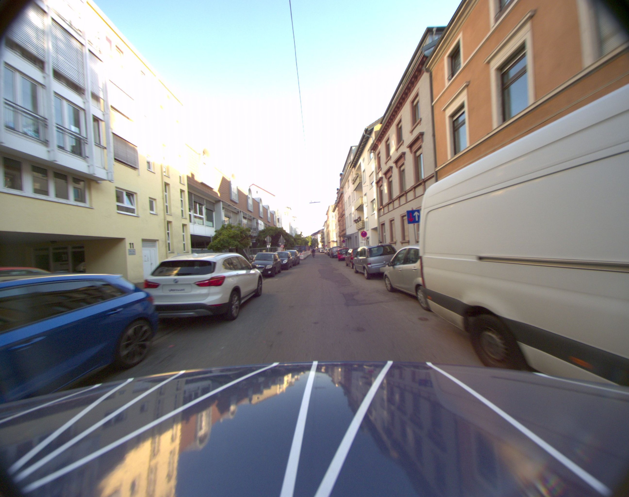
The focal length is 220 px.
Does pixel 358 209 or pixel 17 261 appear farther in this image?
pixel 358 209

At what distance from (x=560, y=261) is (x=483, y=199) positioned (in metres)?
1.00

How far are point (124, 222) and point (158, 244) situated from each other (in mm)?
2852

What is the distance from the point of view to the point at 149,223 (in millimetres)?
14210

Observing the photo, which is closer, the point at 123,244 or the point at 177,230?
the point at 123,244

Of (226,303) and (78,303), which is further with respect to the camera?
(226,303)

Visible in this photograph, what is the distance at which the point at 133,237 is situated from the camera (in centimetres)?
1287

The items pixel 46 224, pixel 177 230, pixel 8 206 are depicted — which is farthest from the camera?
pixel 177 230

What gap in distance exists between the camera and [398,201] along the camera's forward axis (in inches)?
634

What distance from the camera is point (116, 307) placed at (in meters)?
3.14

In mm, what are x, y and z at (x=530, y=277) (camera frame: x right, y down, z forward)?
(1922, 238, 1978)

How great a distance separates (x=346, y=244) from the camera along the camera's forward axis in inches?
1664

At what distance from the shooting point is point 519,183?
208 centimetres

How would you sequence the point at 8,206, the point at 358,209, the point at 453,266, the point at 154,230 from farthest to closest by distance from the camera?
the point at 358,209, the point at 154,230, the point at 8,206, the point at 453,266

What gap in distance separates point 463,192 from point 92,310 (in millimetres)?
4983

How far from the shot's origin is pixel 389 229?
1827 centimetres

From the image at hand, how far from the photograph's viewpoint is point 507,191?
218cm

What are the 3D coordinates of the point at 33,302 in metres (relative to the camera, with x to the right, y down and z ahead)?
(-2.97, 0.55, 2.32)

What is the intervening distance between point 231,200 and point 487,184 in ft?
97.1

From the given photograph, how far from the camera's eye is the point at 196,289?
443cm

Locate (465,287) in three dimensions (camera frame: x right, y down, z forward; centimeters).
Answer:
(188, 46, 278)

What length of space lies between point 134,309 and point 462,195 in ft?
16.3

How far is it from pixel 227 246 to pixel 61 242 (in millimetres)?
8239
